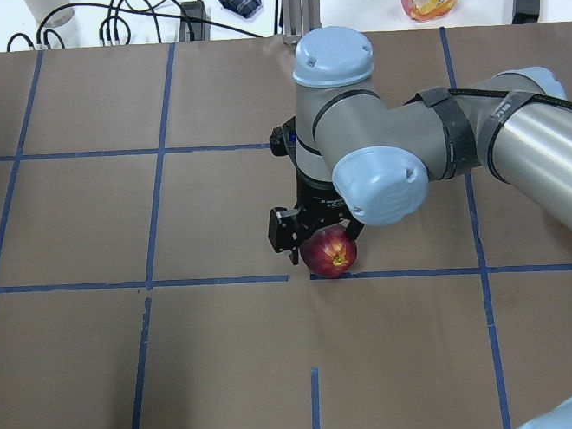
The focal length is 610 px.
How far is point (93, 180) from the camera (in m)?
0.983
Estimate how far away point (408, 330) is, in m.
0.840
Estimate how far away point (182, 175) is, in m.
0.973
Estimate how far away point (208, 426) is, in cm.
80.1
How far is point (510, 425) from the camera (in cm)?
78.0
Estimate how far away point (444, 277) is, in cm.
86.9
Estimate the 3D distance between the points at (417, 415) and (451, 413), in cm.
4.6
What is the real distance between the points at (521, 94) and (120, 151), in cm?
68.6
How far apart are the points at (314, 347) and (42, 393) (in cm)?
37.9
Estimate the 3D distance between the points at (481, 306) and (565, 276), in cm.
13.2
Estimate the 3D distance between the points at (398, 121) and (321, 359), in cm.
39.0
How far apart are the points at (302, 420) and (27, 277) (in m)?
0.466
